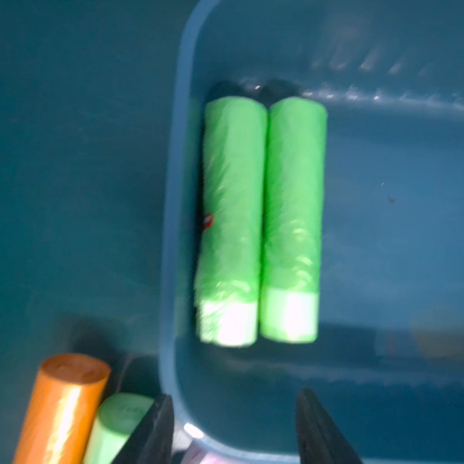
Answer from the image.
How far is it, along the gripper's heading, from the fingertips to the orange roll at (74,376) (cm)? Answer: 5.8 cm
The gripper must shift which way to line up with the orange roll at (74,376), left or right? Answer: Left
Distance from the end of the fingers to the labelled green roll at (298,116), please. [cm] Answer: 15.7 cm
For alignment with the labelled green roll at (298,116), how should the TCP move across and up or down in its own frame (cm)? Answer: Right 4.5 cm; up 8.3 cm
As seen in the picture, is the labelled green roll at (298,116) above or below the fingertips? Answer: Above
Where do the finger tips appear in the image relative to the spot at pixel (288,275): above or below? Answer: Below
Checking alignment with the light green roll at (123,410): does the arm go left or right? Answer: Left
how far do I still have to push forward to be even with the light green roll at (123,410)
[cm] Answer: 5.3 cm
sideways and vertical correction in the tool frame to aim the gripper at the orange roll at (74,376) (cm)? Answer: Left 10.5 cm; down 6.3 cm
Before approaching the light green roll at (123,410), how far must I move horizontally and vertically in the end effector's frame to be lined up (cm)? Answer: Left 7.5 cm; down 8.9 cm
